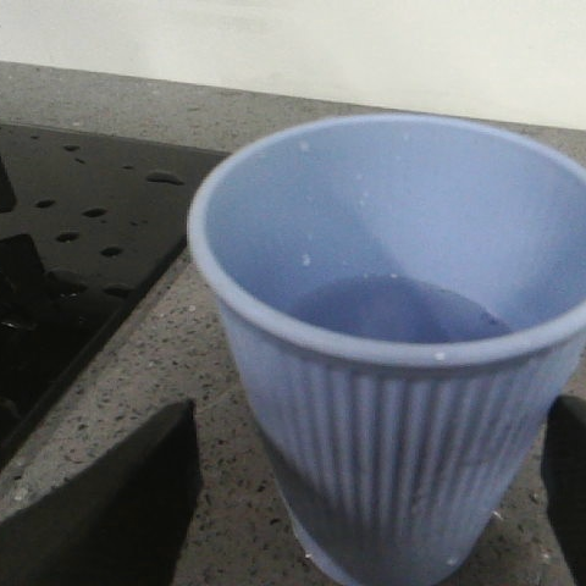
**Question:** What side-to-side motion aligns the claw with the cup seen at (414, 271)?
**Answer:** About 1.0 centimeters to the right, I think.

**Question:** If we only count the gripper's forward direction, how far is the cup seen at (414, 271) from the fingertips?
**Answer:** 4.8 centimeters ahead.

